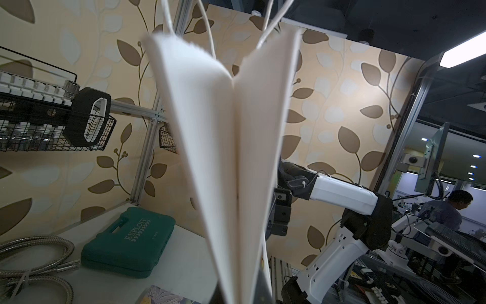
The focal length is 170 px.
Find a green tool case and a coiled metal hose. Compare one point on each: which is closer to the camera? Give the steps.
Green tool case: pixel (125, 251), depth: about 48.6 cm
Coiled metal hose: pixel (54, 266), depth: about 41.7 cm
Compare the depths: 41.7 < 48.6
Closer: coiled metal hose
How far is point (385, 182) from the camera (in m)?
0.666
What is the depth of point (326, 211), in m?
0.740
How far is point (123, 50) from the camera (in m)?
0.578
